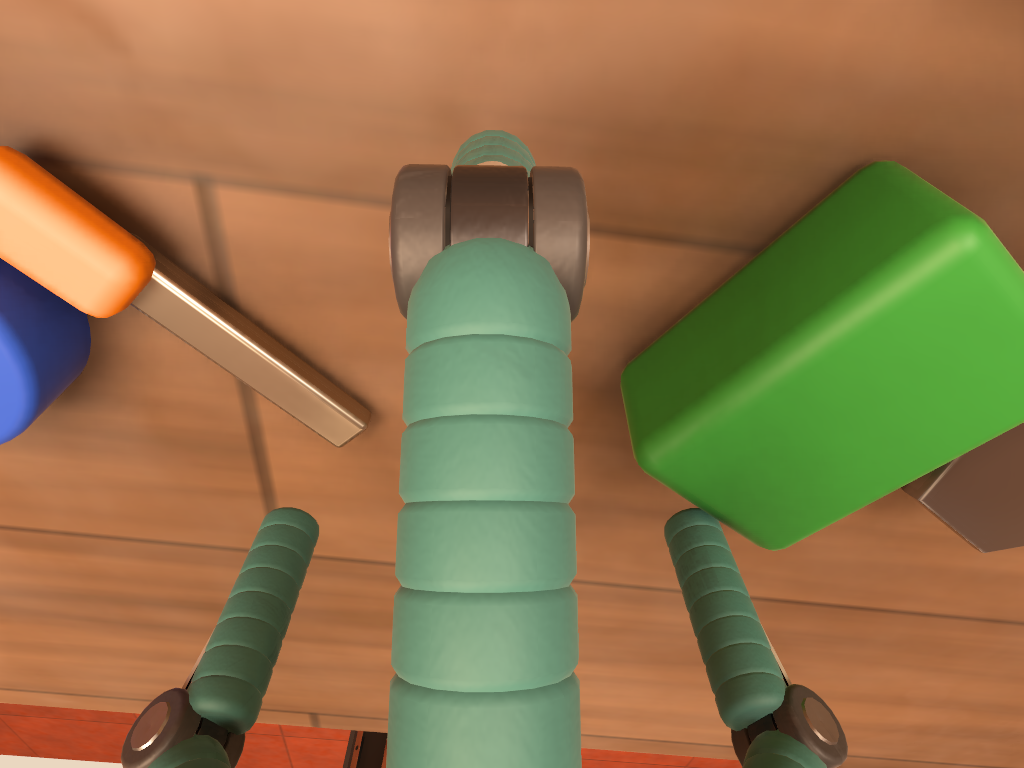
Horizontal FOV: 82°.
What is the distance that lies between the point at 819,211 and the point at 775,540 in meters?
0.078

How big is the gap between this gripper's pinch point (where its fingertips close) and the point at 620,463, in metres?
0.065

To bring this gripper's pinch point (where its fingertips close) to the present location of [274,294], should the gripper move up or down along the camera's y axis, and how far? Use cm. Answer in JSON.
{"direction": "up", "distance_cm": 3.4}

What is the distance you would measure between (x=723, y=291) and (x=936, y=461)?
5.8cm

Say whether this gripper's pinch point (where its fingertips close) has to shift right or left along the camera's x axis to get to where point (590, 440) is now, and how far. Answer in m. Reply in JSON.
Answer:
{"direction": "right", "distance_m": 0.028}

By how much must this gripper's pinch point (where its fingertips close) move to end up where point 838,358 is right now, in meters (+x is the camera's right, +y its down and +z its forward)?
(0.065, -0.016, -0.023)

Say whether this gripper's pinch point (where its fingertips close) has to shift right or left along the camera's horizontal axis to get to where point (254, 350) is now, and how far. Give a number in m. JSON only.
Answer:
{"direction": "left", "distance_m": 0.061}

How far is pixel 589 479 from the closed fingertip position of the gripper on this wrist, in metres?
0.066

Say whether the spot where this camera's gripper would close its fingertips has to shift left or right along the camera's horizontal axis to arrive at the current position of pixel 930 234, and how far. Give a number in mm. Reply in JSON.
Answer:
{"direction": "right", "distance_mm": 75}

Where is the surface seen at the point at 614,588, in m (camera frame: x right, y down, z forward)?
(0.039, 0.079, 0.226)

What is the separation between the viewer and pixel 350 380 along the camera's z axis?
6.49 inches

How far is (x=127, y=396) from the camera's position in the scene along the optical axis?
171mm

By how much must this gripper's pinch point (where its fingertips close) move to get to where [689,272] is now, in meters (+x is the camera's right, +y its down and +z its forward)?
(0.047, -0.038, 0.009)

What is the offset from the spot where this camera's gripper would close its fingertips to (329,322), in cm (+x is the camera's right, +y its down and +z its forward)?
(-4.3, -2.7, 2.1)

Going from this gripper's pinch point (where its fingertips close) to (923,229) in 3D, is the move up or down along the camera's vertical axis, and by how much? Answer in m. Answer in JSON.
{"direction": "up", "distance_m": 0.037}

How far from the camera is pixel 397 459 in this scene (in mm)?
184

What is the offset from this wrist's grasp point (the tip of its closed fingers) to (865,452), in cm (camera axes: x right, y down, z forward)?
(7.9, 0.3, -0.8)

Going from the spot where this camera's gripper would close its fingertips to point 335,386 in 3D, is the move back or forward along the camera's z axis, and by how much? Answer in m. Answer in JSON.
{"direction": "forward", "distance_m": 0.032}

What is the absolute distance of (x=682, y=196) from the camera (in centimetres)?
13.0

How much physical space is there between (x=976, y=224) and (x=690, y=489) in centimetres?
7.2
